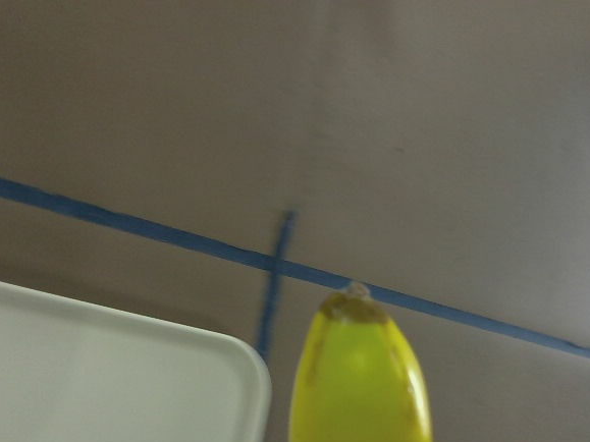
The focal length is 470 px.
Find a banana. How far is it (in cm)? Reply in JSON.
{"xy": [360, 422], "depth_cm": 10.6}
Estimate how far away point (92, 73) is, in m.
0.271
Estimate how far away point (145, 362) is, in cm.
27.4
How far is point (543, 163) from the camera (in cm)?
42.0
